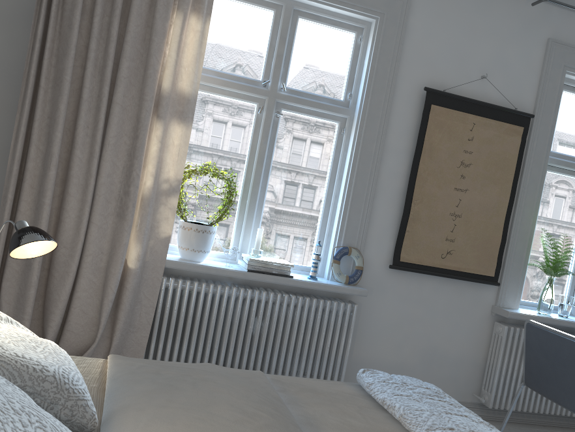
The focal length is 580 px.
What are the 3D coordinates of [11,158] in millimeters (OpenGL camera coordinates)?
(-1328, 277, -2813)

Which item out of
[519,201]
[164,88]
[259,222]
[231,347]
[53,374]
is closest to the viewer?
[53,374]

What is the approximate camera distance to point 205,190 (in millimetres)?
3333

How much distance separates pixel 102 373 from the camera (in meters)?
1.84

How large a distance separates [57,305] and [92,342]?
258 millimetres

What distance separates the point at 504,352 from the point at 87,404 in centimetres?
300

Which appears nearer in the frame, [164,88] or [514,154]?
[164,88]

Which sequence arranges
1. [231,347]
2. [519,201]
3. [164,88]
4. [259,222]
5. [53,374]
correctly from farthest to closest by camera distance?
[519,201]
[259,222]
[231,347]
[164,88]
[53,374]

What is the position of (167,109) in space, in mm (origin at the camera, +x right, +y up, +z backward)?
(-614, 547, -2989)

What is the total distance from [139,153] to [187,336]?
103cm

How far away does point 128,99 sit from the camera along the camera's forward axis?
2959 millimetres

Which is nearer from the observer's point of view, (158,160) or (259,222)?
(158,160)

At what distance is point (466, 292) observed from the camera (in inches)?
147

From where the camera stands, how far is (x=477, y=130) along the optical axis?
363 cm

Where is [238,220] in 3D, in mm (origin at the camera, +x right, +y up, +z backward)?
(-294, -26, -3464)

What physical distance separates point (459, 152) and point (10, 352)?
9.64 feet

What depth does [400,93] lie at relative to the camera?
140 inches

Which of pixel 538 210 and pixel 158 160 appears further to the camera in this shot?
pixel 538 210

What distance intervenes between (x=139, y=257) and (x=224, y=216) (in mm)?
584

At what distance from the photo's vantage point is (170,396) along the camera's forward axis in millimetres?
1533

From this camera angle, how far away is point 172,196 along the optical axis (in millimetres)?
3058

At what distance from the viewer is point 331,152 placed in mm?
3597

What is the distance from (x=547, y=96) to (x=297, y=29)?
1.70 meters
